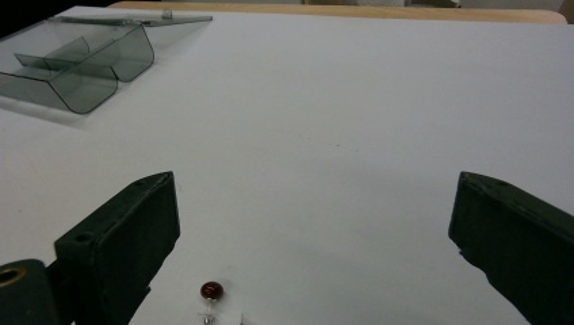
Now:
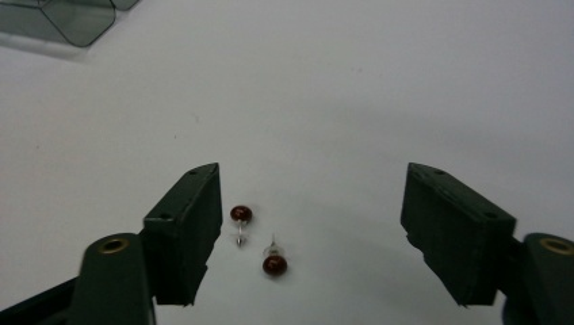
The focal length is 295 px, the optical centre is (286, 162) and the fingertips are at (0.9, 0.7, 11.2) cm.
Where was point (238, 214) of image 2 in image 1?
[209, 291]
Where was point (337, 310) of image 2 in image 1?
out of view
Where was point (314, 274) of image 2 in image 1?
out of view
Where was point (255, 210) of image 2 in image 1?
[226, 287]
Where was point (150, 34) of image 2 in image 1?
[147, 104]
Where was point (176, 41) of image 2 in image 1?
[170, 112]
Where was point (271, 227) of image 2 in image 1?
[242, 306]
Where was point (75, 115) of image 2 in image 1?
[62, 180]
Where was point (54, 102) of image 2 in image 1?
[45, 166]
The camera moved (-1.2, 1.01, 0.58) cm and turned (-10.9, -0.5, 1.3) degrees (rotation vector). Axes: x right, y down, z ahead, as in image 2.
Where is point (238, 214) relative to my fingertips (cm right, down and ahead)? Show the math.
In image 1: (209, 291)
Lens distortion: small
Without the rotation = (209, 291) rotated by (10.9, 0.5, -1.3) degrees = (219, 230)
Parallax in x = 219 - 238 = -19 px
Pixels from centre = 219 - 286 = -67 px
Depth = (focal length × move right - pixels from centre × move ahead) / parallax = (295 × (-1.2) - (-67) × 0.58) / (-19) = (-354 - (-38.86)) / (-19) = -315.14 / (-19) = 16.6 cm
Right of the camera = (x - centre x) × depth / focal length = (238 - 286) × 16.6 / 295 = -2.7 cm
Down from the camera = (y - centre y) × depth / focal length = (214 - 162) × 16.6 / 295 = 2.9 cm
Offset = (right, down, depth) - fingertips = (-2.7, 2.9, 16.6) - (0.9, 0.7, 11.2) = (-3.6, 2.2, 5.4) cm
Is that point where the fingertips would close? no
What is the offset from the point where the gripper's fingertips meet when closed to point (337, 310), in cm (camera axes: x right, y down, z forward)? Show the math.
In image 1: out of view, so can't triangulate
Estimated depth ≈ 12.8 cm
Right of the camera = (x - centre x) × depth / focal length = (337 - 286) × 12.8 / 295 = 2.2 cm
Down from the camera = (y - centre y) × depth / focal length = (310 - 162) × 12.8 / 295 = 6.4 cm
Offset = (right, down, depth) - fingertips = (2.2, 6.4, 12.8) - (0.9, 0.7, 11.2) = (1.3, 5.7, 1.6) cm
Is that point where the fingertips would close? no
